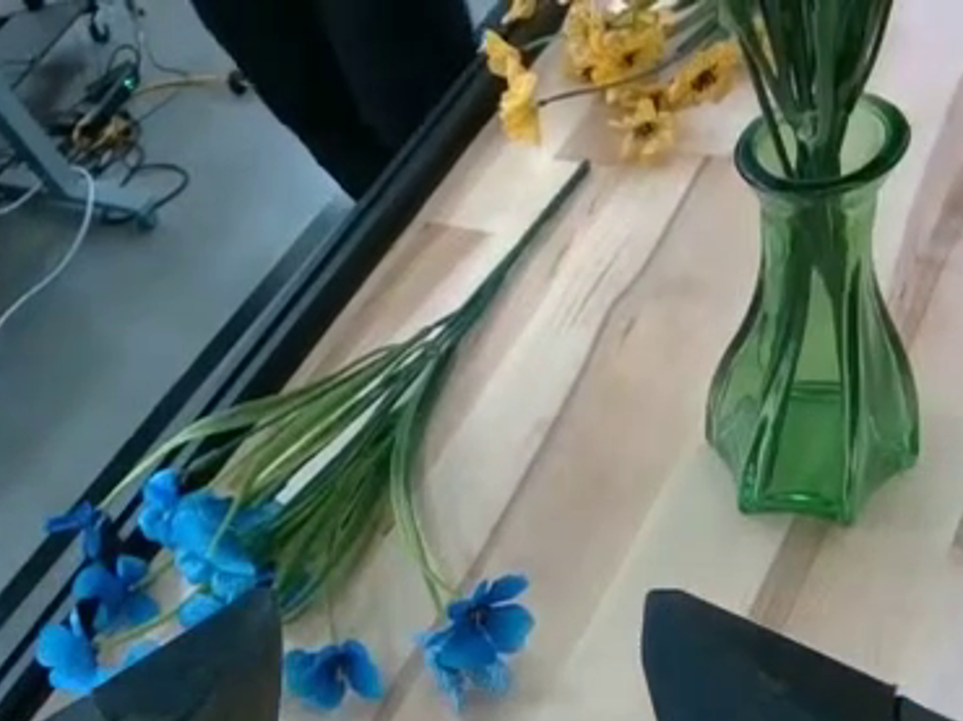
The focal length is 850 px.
Relative to the gripper, is the vase at pixel (813,415) on the left?

Nope.

find the forward offset of the vase at pixel (813,415) from the fingertips along the gripper's axis
Give it in cm. Just the number.

14.5

